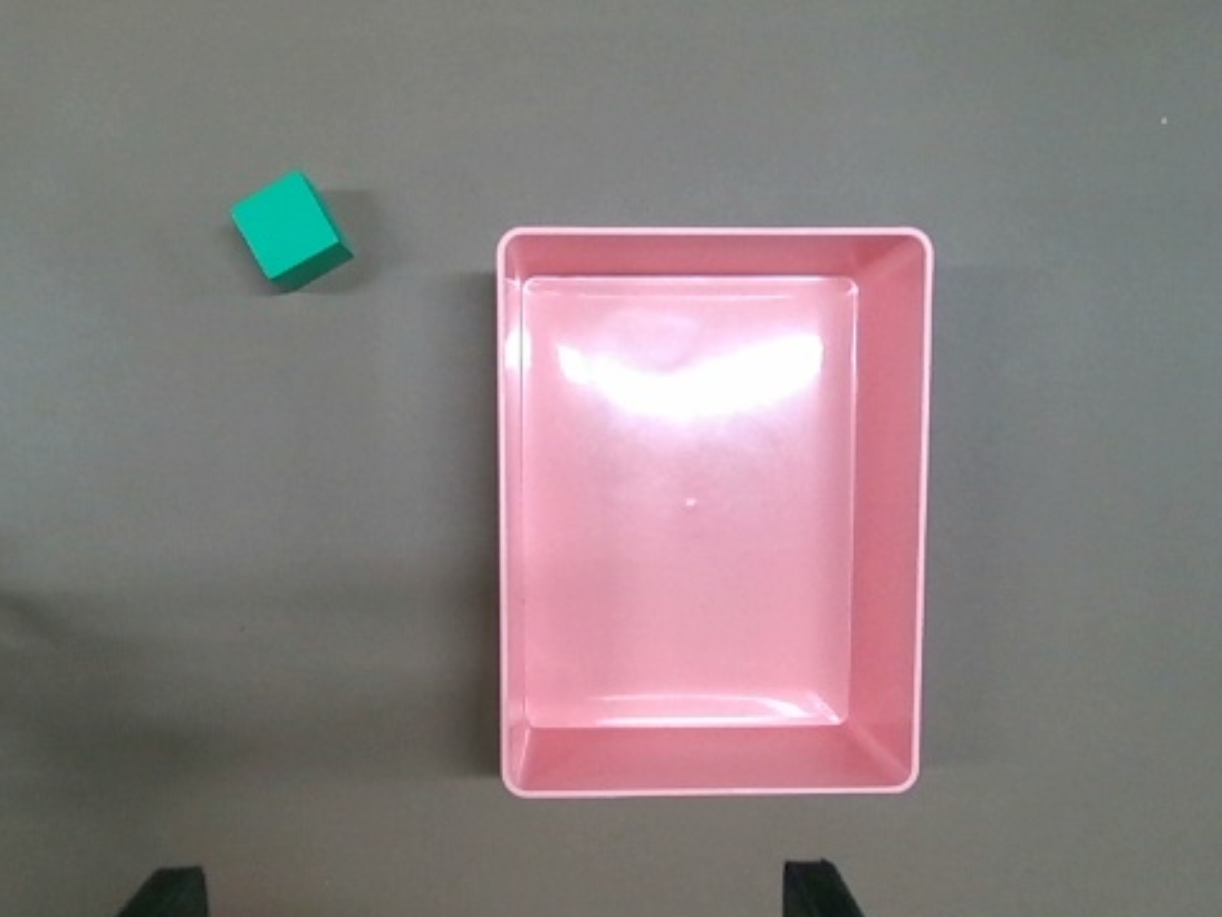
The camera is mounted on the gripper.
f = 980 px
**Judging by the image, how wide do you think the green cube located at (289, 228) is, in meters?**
Maybe 0.05 meters.

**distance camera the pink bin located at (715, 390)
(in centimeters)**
64 centimeters, roughly.

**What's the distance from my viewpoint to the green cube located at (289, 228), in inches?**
Somewhere near 23 inches.

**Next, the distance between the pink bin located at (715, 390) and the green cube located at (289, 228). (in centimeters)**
About 28 centimeters apart.

